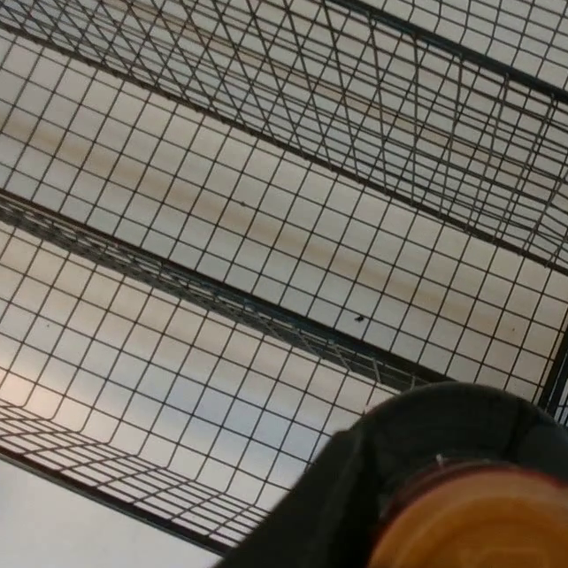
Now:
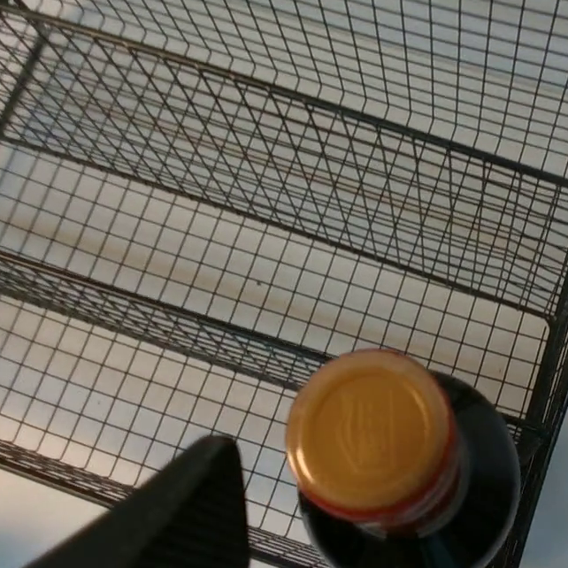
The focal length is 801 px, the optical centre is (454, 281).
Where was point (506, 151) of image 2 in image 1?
[549, 76]
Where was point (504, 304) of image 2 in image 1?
[530, 259]
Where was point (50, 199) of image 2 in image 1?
[0, 82]
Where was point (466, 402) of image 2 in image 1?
[523, 435]
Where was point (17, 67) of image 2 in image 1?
out of view
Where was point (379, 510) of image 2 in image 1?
out of view
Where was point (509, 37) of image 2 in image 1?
out of view
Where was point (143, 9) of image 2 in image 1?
out of view
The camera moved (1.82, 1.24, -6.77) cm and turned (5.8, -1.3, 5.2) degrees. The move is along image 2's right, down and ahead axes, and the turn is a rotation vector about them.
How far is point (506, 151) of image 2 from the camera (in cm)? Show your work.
Match in image 1: (549, 76)
Lens distortion: small
Corrected for the turn = (549, 76) rotated by (-5.8, 1.3, -5.2) degrees = (550, 152)
Shift in x = 550 − 506 = 44 px
Pixels from centre = 550 − 454 = 96 px
Depth = (focal length × move right − pixels from centre × move ahead) ÷ shift = (801 × 1.82 − 96 × (-6.77)) ÷ 44 = (1457.82 − (-649.92)) ÷ 44 = 2107.74 ÷ 44 = 47.9 cm
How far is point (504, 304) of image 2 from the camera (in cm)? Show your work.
Match in image 1: (530, 259)
Lens distortion: small
Corrected for the turn = (530, 259) rotated by (-5.8, 1.3, -5.2) degrees = (550, 332)
Shift in x = 550 − 504 = 46 px
Pixels from centre = 550 − 454 = 96 px
Depth = (focal length × move right − pixels from centre × move ahead) ÷ shift = (801 × 1.82 − 96 × (-6.77)) ÷ 46 = (1457.82 − (-649.92)) ÷ 46 = 2107.74 ÷ 46 = 45.8 cm
